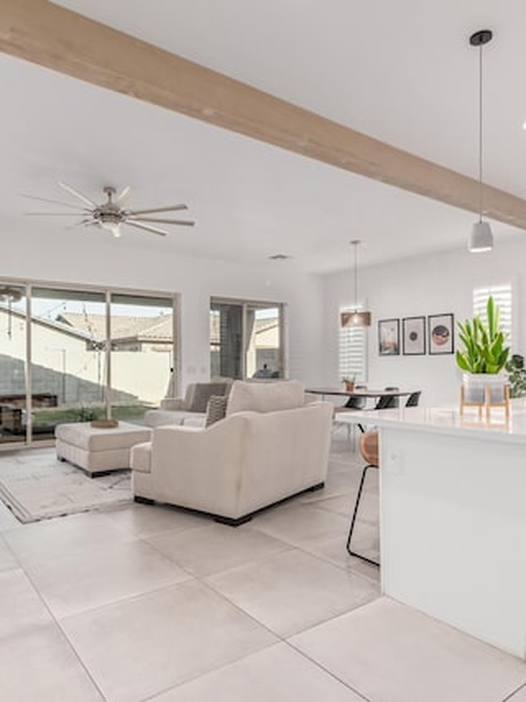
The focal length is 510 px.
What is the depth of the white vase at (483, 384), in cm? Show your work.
Endpoints: (462, 385), (509, 385)
Actual size ≈ 22.7 cm
Apparent size = 509 - 462 = 47 px
Distance from the camera = focal length × actual size / apparent size = 510 × 22.7 / 47 = 246.3 cm
